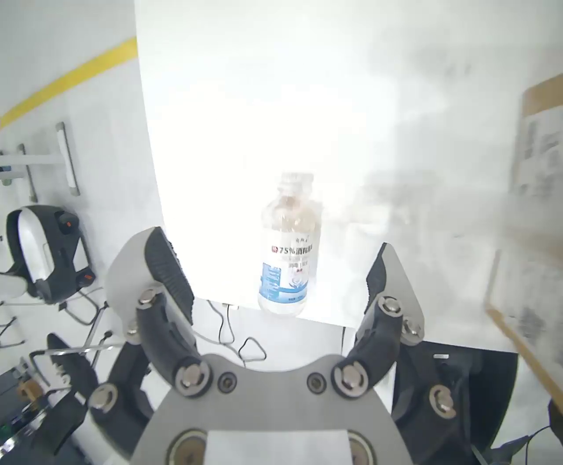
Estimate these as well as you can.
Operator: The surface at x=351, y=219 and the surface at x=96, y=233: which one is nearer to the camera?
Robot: the surface at x=351, y=219
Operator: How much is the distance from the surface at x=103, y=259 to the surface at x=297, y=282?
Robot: roughly 176.8 centimeters
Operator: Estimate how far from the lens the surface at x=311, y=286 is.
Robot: roughly 30.3 centimeters
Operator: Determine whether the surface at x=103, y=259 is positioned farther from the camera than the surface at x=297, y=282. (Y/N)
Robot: Y
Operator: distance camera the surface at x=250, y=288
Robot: roughly 34.5 centimeters
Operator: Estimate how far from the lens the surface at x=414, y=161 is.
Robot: roughly 22.0 centimeters
